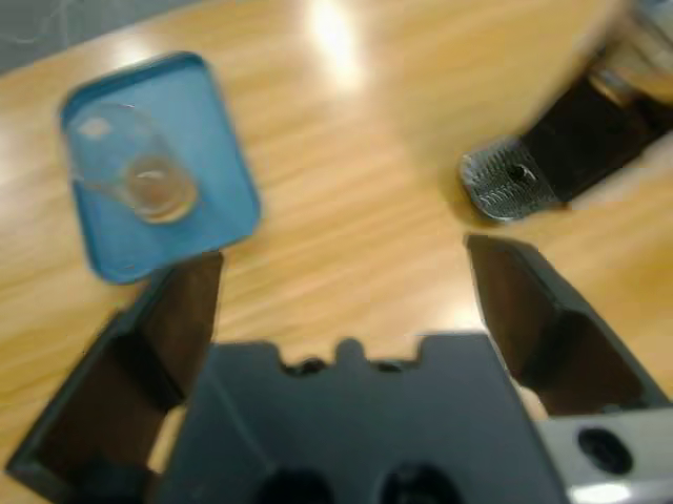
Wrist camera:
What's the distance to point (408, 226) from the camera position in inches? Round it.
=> 12
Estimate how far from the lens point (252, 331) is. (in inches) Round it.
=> 11
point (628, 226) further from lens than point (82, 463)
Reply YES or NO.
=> YES
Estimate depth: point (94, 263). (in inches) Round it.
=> 12
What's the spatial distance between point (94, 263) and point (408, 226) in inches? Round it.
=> 12
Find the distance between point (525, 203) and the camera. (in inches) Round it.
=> 12
